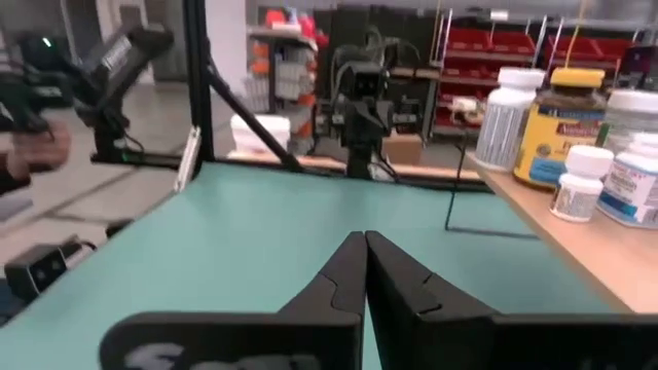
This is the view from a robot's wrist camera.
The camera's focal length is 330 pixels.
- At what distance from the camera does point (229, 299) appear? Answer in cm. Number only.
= 39.2
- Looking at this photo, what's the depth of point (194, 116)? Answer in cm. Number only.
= 72.5
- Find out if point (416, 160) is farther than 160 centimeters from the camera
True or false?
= True.
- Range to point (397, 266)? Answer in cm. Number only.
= 7.7
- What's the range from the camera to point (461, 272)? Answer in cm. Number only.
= 47.7
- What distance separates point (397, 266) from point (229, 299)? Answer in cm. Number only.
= 36.2
